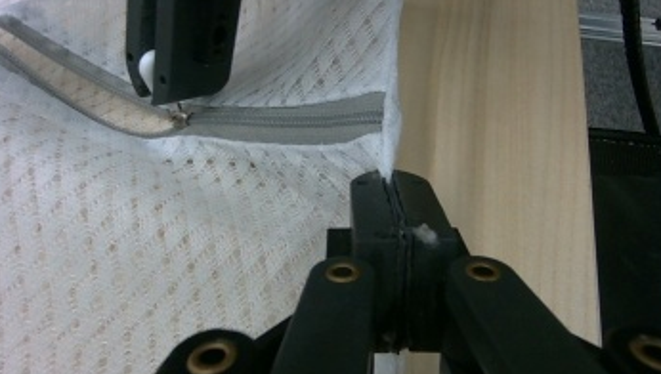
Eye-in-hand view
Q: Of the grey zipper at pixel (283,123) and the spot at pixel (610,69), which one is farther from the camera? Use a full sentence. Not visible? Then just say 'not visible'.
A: As for the spot at pixel (610,69) and the grey zipper at pixel (283,123), the farther away is the spot at pixel (610,69).
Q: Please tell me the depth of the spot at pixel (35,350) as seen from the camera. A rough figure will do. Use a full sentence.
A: The spot at pixel (35,350) appears at a camera distance of 118 millimetres.
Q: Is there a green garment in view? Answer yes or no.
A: No
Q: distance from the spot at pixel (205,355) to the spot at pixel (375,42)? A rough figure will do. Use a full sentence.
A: The straight-line distance between the spot at pixel (205,355) and the spot at pixel (375,42) is 128 millimetres.
